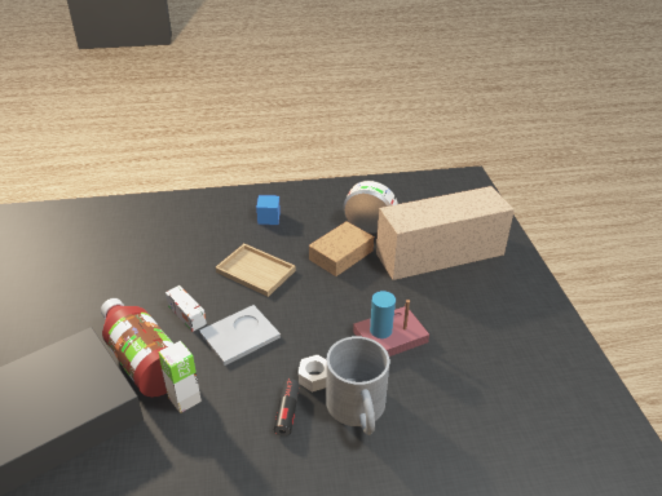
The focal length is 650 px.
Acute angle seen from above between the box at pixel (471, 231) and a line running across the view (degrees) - 19 deg
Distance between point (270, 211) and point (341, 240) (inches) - 5.6 inches
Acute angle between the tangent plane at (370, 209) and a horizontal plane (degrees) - 90 deg
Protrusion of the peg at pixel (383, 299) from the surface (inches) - 2.3 inches
